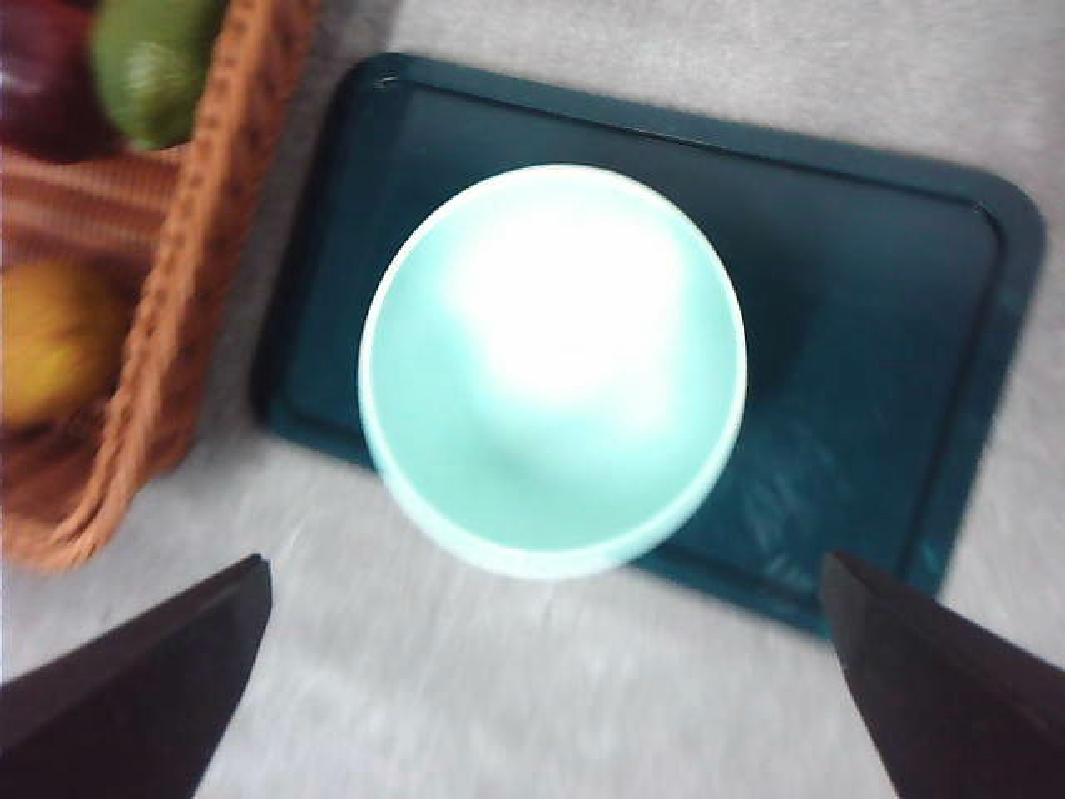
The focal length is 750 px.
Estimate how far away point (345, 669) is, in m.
0.298
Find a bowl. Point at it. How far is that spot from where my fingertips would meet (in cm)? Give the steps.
Where the fingertips would meet: at (551, 577), depth ≈ 12.3 cm
Bowl: at (549, 367), depth ≈ 27.6 cm
Ahead = object depth − fingertip depth = 27.6 − 12.3 = 15.3 cm
Right of the fingertips ≈ 0.0 cm
Down from the fingertips ≈ -4.1 cm
Straight-line distance = √(ahead² + right² + down²) = √(15.3² + 0.0² + (-4.1)²) = 15.8 cm
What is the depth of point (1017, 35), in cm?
25.3
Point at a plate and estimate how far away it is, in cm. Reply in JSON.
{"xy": [884, 333], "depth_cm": 25.4}
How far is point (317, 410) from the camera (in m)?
0.306
